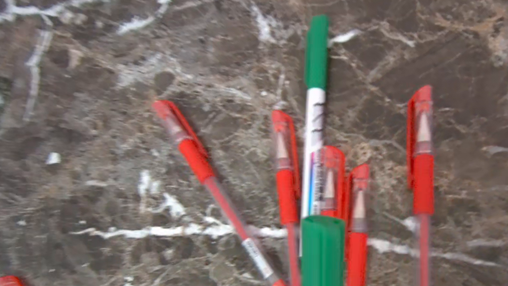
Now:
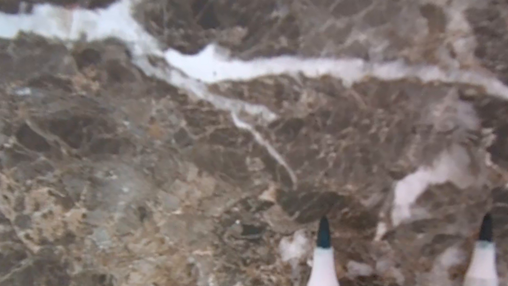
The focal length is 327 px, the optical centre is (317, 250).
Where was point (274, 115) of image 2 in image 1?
out of view
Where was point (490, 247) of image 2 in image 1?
out of view
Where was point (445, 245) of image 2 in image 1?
out of view
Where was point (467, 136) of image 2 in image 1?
out of view
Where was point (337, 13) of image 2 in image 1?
out of view
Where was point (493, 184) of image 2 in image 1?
out of view
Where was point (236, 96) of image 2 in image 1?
out of view
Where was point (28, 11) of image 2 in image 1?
out of view
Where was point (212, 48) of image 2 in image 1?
out of view
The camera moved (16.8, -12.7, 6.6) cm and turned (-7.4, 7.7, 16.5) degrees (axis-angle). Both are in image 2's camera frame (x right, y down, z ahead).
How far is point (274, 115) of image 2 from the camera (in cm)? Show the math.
Match in image 1: out of view, so can't triangulate
Estimated depth ~ 9.3 cm
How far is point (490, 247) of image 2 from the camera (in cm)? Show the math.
Match in image 1: out of view, so can't triangulate
Estimated depth ~ 8.5 cm
